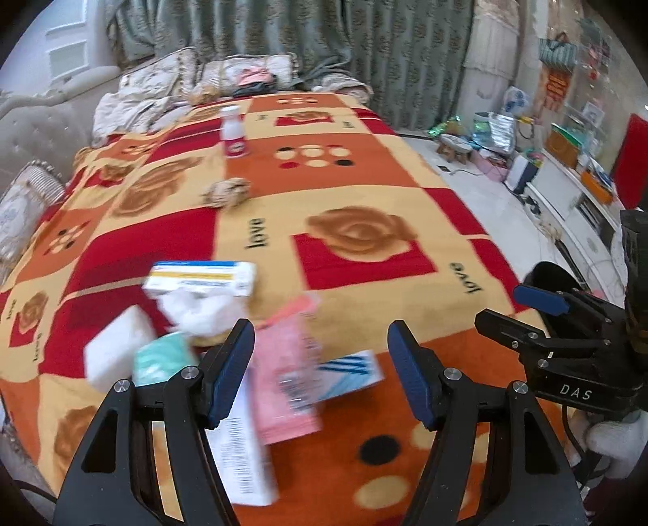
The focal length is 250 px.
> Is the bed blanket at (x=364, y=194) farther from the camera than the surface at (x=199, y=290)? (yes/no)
Yes.
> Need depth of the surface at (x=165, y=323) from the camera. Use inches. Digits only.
8.6
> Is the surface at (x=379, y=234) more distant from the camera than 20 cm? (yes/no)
Yes.
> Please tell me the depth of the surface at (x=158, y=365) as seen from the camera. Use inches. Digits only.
5.6
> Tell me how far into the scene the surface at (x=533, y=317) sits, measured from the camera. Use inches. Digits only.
9.3
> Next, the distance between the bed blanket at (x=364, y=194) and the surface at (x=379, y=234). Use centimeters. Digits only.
9.0
